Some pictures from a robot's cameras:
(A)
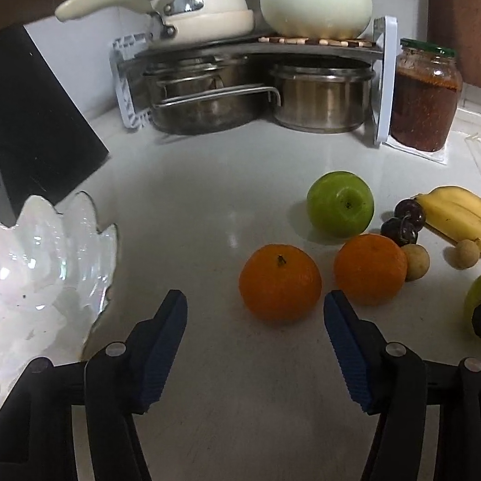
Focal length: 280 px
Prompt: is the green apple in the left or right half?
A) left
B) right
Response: B

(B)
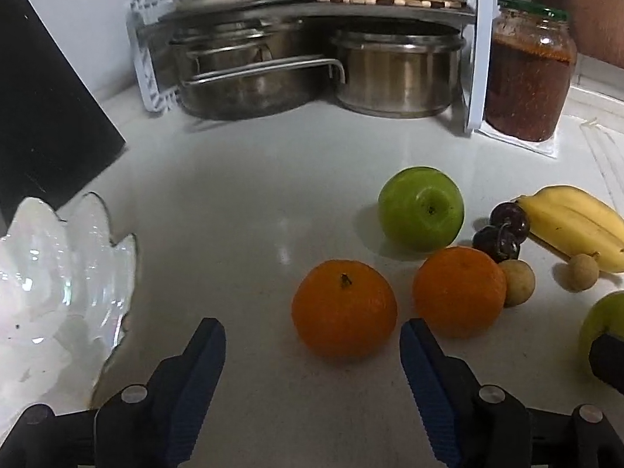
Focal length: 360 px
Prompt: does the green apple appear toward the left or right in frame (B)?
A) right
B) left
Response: A

